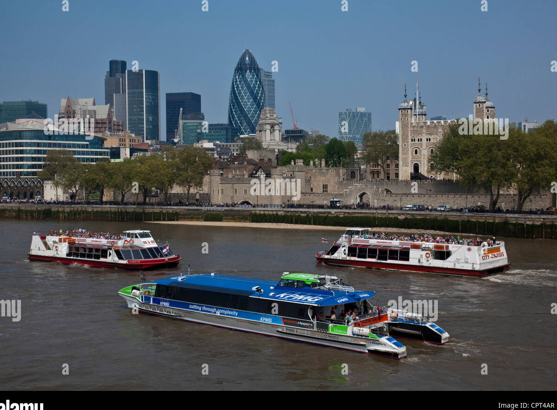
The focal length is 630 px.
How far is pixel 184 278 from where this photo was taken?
1237 inches

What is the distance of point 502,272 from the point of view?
4251 centimetres

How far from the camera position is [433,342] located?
2554 centimetres

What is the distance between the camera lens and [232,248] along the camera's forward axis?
56266 mm

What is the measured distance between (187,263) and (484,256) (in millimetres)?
21155

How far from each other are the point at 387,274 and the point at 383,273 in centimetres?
51

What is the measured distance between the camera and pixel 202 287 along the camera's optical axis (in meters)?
29.9

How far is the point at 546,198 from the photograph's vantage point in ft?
248

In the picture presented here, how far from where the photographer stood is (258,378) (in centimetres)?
2223

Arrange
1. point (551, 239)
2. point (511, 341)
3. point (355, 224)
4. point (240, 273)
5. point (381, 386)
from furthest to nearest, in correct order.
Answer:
1. point (355, 224)
2. point (551, 239)
3. point (240, 273)
4. point (511, 341)
5. point (381, 386)

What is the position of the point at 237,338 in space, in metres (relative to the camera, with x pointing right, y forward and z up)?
(-1.79, 27.09, -5.76)

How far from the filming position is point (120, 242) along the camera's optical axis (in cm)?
4549

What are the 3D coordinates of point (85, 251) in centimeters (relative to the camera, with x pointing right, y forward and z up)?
(-1458, 4734, -350)

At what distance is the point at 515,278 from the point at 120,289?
2459cm

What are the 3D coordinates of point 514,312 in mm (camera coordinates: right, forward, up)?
(11566, 30830, -5260)

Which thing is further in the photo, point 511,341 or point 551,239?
point 551,239

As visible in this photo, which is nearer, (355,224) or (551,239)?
(551,239)

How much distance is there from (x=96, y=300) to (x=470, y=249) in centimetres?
2410

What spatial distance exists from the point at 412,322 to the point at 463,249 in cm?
1715

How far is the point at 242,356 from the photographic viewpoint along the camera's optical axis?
24.6 m

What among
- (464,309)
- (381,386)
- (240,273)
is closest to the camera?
(381,386)

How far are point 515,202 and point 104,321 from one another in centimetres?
6060
